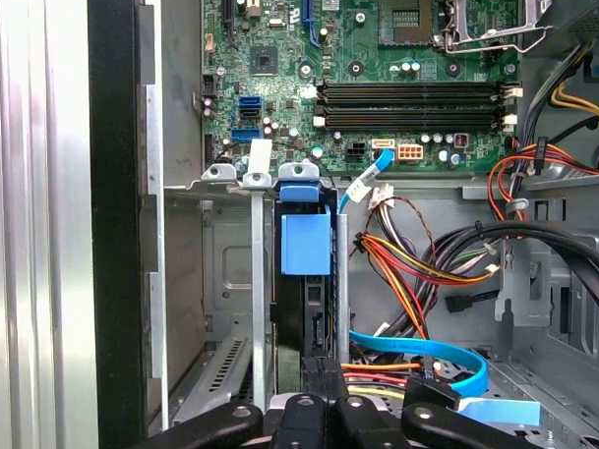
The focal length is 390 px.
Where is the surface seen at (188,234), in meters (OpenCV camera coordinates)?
(-0.080, 0.007, 0.280)

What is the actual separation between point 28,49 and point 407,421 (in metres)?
0.393

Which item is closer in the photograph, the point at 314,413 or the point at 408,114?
the point at 314,413

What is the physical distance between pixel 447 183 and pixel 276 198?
0.196m

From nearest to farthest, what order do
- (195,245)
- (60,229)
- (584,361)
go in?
(584,361) < (195,245) < (60,229)

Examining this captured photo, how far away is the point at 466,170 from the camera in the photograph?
0.307 m

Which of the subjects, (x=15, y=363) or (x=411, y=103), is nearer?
(x=411, y=103)

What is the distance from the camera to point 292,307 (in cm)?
17.3

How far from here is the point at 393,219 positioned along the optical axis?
1.039ft

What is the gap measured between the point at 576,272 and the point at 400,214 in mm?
128

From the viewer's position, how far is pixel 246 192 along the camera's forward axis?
0.206 meters

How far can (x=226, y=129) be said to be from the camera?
0.306m

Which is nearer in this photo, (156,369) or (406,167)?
(156,369)

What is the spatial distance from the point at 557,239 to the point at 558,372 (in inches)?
3.84

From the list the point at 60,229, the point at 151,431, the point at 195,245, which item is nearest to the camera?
the point at 151,431

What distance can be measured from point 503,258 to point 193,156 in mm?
231

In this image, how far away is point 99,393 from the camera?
0.506ft

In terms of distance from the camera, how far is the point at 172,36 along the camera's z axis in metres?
0.247

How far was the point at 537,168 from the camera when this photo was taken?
0.269m

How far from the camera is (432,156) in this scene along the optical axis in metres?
0.306

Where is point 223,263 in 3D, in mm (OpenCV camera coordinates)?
(-63, 33, 325)

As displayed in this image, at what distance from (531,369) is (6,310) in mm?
430

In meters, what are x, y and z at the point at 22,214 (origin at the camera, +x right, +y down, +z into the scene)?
(-0.238, -0.009, 0.328)
